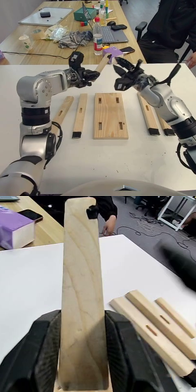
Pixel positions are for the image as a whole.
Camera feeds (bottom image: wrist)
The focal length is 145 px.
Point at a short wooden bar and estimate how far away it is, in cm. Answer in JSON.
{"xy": [82, 294], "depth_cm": 9.6}
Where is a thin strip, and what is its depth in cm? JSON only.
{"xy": [174, 315], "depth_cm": 40.0}
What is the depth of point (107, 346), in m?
0.084
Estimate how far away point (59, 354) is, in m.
0.085
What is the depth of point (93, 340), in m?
0.086
